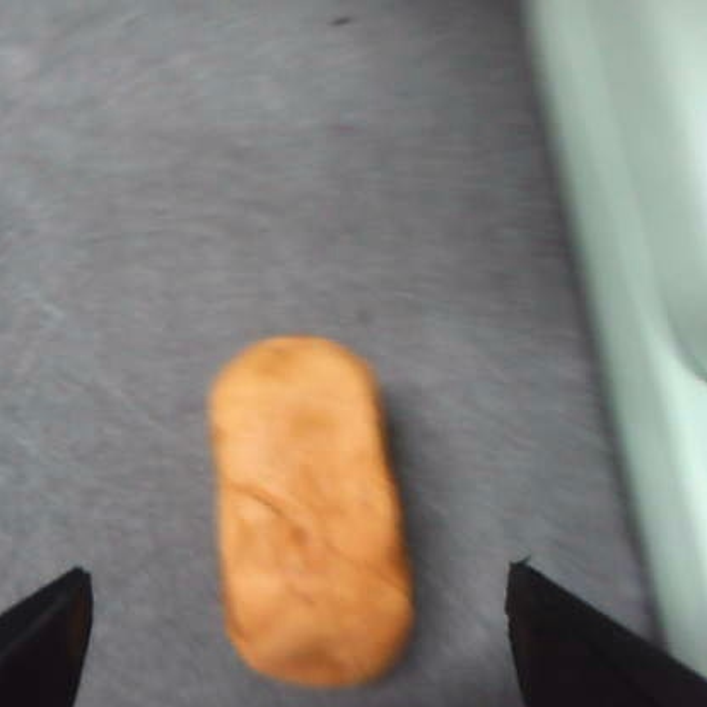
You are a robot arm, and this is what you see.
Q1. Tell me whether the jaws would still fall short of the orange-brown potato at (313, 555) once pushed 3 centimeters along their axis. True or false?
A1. True.

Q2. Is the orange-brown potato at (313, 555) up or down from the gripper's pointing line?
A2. Down.

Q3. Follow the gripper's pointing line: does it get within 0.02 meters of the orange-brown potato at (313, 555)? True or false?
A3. False.

